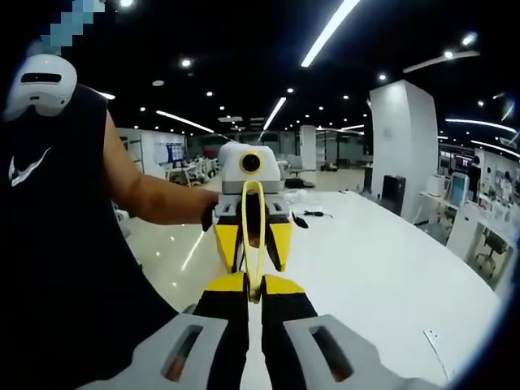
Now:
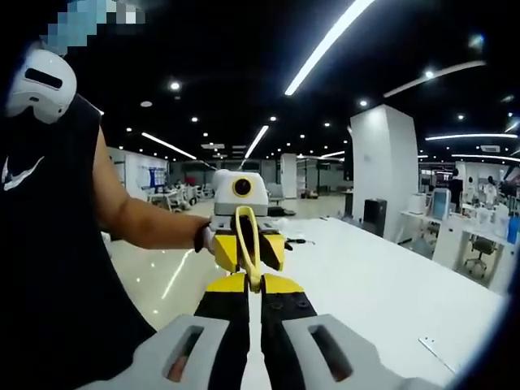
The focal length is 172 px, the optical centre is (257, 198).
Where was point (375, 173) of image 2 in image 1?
[395, 149]
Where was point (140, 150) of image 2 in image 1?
[156, 128]
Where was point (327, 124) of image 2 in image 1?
[345, 97]
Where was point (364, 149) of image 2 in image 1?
[384, 125]
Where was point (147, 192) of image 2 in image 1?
[165, 168]
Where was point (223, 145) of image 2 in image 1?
[240, 118]
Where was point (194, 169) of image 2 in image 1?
[212, 142]
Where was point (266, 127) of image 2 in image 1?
[284, 99]
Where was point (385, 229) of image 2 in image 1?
[403, 208]
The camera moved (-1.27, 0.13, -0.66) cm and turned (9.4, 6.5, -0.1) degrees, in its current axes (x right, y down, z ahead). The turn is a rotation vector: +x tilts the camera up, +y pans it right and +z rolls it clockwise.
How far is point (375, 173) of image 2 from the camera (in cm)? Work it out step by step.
Same point in image 1: (395, 149)
Lens distortion: too large to triangulate
Estimated depth ≈ 242.5 cm
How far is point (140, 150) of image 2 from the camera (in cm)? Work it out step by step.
Same point in image 1: (156, 128)
Lens distortion: too large to triangulate
Estimated depth ≈ 486.7 cm
